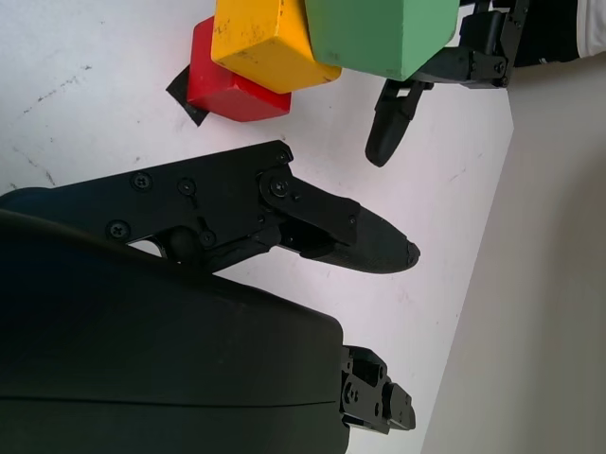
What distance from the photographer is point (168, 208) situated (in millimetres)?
77

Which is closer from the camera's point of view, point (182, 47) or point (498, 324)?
point (182, 47)

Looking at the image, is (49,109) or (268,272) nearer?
(49,109)

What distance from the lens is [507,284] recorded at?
0.92m

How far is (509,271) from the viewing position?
937 millimetres

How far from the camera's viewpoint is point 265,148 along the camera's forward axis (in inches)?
3.69

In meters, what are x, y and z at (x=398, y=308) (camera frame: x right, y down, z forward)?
(0.111, 0.103, 0.477)

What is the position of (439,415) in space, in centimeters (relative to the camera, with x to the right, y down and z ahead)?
(29.0, 42.3, 83.2)

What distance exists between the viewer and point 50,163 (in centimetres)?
17.9

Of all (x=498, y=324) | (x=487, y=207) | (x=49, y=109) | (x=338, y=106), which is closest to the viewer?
(x=49, y=109)

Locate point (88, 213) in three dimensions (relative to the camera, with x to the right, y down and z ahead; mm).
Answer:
(-41, -3, 68)

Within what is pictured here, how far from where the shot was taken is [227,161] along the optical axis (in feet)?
0.28

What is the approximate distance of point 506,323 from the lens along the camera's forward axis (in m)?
0.87

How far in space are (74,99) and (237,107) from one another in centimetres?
8.7

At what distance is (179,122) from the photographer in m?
0.23

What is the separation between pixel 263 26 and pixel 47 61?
0.346 ft

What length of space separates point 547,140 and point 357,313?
1.05 m

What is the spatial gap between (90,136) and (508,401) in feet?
2.94

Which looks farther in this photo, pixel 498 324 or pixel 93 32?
pixel 498 324

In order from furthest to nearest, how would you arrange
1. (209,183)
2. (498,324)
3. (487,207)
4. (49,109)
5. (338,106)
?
(498,324)
(487,207)
(338,106)
(49,109)
(209,183)

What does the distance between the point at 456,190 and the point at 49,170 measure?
585mm

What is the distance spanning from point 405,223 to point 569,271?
63.8cm

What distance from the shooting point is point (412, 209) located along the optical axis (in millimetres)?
497
